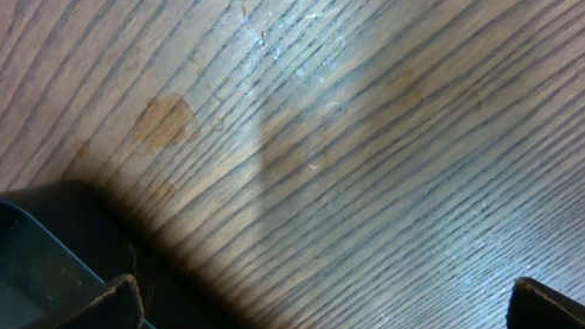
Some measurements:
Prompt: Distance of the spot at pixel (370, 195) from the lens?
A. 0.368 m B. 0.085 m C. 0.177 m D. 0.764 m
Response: C

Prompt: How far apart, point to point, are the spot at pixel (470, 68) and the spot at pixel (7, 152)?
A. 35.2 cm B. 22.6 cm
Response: B

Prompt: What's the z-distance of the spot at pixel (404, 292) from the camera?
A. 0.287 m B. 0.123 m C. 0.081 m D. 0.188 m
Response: D

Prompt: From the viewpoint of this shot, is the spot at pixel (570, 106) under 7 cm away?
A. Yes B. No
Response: B

